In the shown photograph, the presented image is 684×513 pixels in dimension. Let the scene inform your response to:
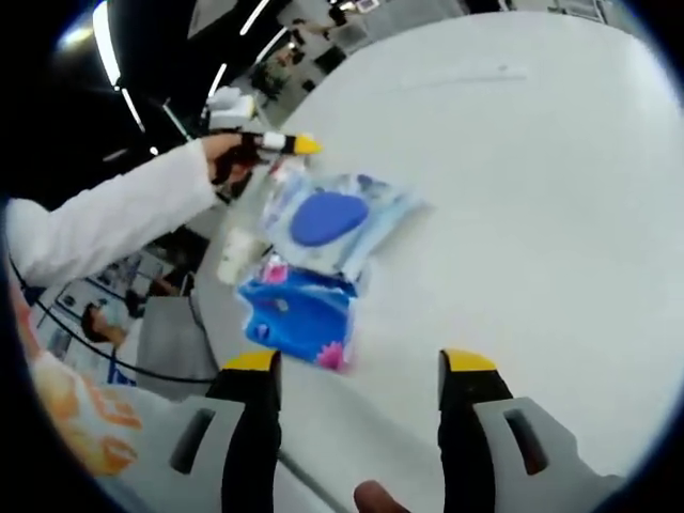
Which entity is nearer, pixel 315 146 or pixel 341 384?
pixel 341 384

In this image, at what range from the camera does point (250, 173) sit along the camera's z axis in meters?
0.60

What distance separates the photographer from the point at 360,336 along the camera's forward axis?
0.18m

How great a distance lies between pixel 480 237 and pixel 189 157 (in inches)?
13.65

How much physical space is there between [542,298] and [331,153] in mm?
344

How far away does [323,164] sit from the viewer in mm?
347

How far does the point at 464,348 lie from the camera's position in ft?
0.41

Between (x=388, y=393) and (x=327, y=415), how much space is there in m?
0.07

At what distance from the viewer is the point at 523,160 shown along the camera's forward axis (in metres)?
0.14

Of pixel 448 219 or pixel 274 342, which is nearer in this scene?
pixel 448 219

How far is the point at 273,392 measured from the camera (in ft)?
0.25

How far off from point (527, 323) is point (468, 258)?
65 mm

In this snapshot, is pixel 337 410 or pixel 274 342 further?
pixel 274 342

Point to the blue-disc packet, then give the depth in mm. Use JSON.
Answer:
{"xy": [331, 219], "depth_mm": 229}

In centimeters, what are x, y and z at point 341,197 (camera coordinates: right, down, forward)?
(-1.3, -6.0, 24.9)

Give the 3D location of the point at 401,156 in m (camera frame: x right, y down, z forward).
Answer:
(0.055, -0.109, 0.241)

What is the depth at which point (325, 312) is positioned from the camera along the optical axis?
18.5 cm

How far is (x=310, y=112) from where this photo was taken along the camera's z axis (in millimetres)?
564
